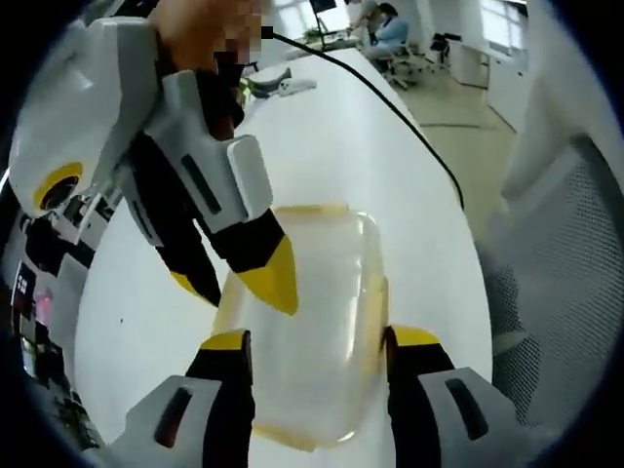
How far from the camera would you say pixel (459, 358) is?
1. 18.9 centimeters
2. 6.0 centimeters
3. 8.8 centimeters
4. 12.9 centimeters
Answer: 4. 12.9 centimeters
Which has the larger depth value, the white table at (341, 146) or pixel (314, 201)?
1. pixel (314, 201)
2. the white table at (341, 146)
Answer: 2. the white table at (341, 146)
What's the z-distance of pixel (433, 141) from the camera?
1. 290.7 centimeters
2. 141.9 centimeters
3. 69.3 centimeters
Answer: 2. 141.9 centimeters
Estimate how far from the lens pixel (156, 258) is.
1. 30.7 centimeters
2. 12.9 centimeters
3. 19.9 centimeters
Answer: 1. 30.7 centimeters
